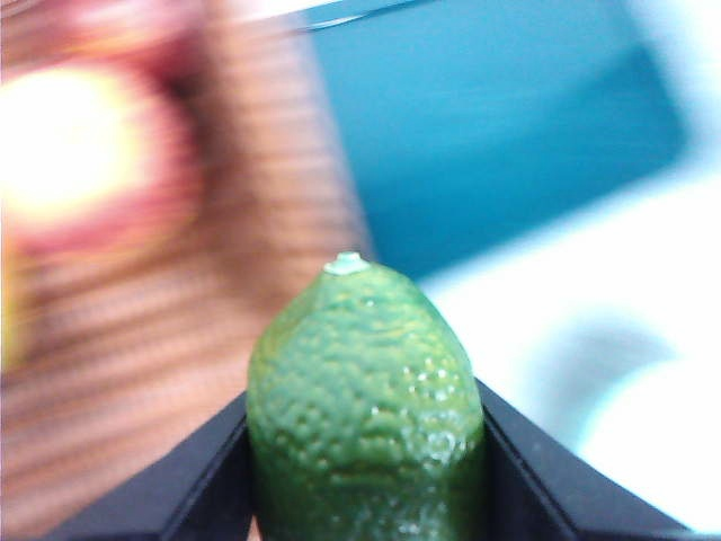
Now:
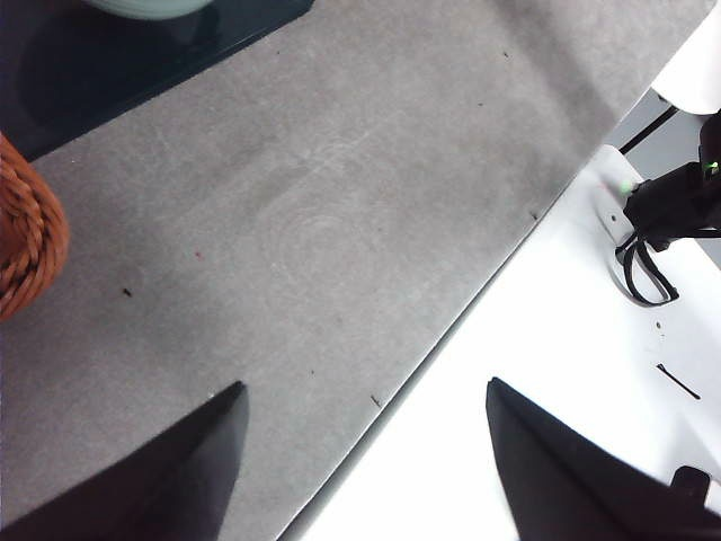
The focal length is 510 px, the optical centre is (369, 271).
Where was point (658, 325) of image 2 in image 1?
out of view
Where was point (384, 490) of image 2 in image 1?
out of view
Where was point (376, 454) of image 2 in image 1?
out of view
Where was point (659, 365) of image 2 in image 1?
out of view
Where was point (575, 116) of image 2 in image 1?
out of view
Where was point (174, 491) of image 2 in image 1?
on the gripper
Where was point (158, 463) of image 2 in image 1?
on the gripper
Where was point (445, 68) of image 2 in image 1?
out of view
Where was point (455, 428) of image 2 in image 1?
out of view
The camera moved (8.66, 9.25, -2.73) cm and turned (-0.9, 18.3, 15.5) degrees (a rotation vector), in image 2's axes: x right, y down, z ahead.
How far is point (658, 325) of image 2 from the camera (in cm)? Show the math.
In image 1: out of view, so can't triangulate
Depth ≈ 47.1 cm
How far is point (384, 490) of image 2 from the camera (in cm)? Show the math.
In image 1: out of view, so can't triangulate
Depth ≈ 30.9 cm
